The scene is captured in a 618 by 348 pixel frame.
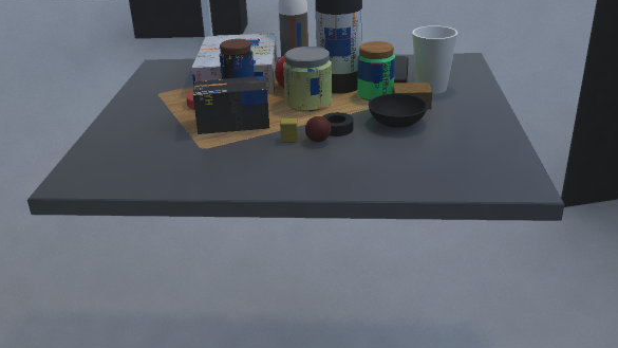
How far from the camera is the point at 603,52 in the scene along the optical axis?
2141 millimetres

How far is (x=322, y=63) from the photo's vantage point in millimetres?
1135

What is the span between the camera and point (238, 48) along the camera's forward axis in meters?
1.136

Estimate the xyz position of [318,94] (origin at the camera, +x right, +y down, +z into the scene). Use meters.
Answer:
(0.017, -0.143, 1.152)

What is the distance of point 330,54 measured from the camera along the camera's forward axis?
1206 mm

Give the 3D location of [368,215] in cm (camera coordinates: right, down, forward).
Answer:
(8.3, 5.8, 90.6)

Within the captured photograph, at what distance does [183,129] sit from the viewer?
1122 millimetres

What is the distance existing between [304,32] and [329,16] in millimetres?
186

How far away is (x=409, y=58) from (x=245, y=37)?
36.0cm

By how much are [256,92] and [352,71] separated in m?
0.235

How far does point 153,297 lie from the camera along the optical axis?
2030 millimetres

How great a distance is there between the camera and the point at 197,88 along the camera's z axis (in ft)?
3.580

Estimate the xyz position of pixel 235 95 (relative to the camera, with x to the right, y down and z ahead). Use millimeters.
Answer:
(-126, -133, 1075)

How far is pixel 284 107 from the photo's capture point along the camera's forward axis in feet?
3.912

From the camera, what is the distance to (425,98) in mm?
1154

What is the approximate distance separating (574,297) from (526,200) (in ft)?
4.140

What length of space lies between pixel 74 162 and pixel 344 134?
1.478 ft
